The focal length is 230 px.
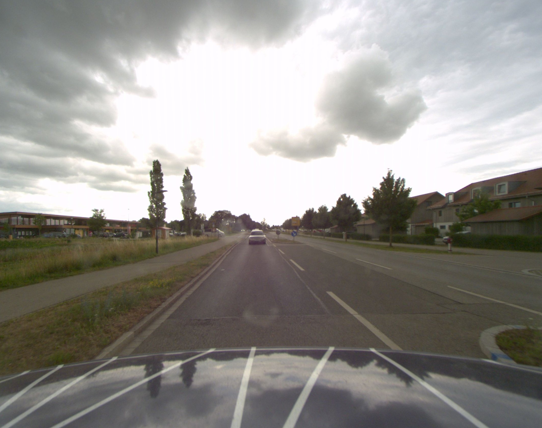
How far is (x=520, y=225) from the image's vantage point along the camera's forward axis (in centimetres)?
1937

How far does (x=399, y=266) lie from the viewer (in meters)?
10.2

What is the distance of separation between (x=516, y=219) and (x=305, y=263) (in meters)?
19.2

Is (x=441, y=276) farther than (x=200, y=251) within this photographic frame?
No

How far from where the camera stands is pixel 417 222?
5504 cm

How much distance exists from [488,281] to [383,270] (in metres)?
2.86

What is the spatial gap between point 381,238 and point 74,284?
124 feet

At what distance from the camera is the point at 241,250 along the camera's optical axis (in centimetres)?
1767

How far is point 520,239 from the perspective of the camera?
17566mm

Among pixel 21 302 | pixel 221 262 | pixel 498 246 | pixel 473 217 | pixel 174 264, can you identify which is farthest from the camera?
pixel 473 217

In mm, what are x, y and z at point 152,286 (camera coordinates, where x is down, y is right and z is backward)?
(1994, -3278, -6002)

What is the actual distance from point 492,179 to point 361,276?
4950cm

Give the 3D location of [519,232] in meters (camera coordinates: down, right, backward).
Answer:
(1.55, 19.07, -19.31)

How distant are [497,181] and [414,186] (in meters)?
30.1

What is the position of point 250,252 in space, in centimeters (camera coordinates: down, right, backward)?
(275, -150, -1610)

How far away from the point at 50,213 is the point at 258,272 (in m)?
99.9

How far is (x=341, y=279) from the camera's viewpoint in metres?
7.52

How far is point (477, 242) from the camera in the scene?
2060cm

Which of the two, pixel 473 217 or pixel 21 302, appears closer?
pixel 21 302

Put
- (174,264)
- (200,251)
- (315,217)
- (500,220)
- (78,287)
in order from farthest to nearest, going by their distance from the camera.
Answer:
1. (315,217)
2. (500,220)
3. (200,251)
4. (174,264)
5. (78,287)

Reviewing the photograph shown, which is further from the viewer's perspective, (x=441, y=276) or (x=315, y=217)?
(x=315, y=217)

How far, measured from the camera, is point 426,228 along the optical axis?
46.5 meters

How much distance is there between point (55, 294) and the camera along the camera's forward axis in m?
5.51
